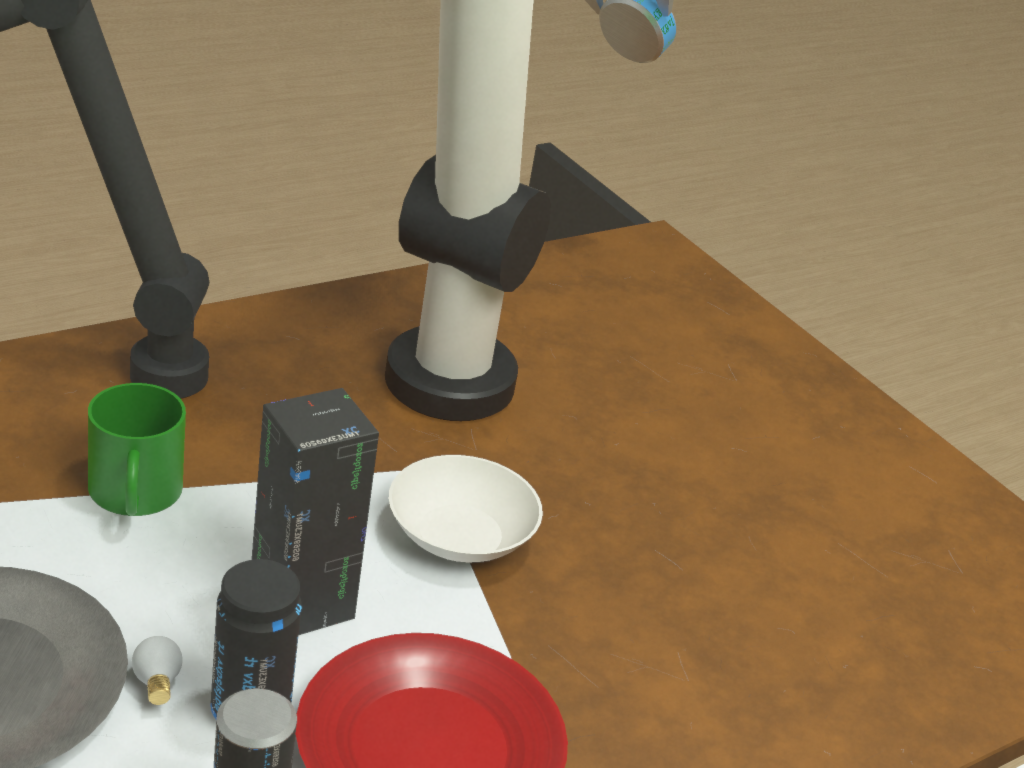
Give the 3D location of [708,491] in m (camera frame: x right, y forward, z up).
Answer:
(0.197, 1.518, -0.108)

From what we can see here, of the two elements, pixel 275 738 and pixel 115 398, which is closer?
pixel 275 738

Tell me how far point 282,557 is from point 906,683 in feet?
1.828

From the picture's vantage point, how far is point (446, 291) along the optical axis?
149.7cm

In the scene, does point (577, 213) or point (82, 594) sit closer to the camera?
point (82, 594)

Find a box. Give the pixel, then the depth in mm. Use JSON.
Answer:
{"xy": [316, 499], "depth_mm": 1183}

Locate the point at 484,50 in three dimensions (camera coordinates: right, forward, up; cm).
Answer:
(-2.4, 131.2, 28.9)

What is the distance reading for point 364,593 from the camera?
1.317m

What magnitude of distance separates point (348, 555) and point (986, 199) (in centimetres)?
295.5

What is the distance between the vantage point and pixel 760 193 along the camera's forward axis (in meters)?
3.635

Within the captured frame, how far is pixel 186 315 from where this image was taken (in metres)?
1.451

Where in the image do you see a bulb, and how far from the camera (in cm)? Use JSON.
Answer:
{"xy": [157, 666], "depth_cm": 116.9}

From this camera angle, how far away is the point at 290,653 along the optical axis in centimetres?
113.3

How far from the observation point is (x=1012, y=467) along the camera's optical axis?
2825 millimetres

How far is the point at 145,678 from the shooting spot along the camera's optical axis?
117.0cm

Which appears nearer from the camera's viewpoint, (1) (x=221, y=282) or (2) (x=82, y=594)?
(2) (x=82, y=594)

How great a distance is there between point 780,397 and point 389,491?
51.8 centimetres

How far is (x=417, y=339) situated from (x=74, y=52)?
1.526 ft

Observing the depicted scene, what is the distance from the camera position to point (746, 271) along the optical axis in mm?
3299
